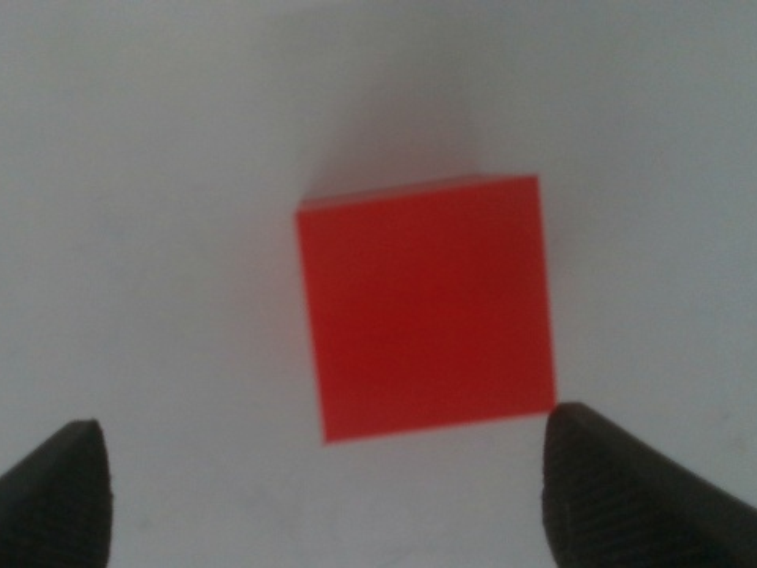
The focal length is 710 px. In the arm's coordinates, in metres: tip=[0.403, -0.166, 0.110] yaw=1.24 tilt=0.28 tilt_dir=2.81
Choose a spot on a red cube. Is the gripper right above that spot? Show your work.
Red cube: at (425, 253)
Spot straight below the gripper: (335, 408)
Gap right in the image ≈ 0.020 m
Gap up in the image ≈ 0.032 m
Image right, in the arm's axes = (cos(yaw), sin(yaw)) = (cos(1.24), sin(1.24)) = (0.325, 0.946)
Image up, in the arm's axes = (-sin(yaw), cos(yaw)) = (-0.946, 0.325)
Move = gap right · image right + gap up · image up = 0.020 · (0.325, 0.946) + 0.032 · (-0.946, 0.325) = (-0.024, 0.029) m
Goal = tip + move = (0.403, -0.166) + (-0.024, 0.029) = (0.379, -0.137) m
Distance to move = √((-0.024)² + 0.029²) = 0.038 m
Lined up (within 0.02 m)? 0.038 ≥ 0.02, so no
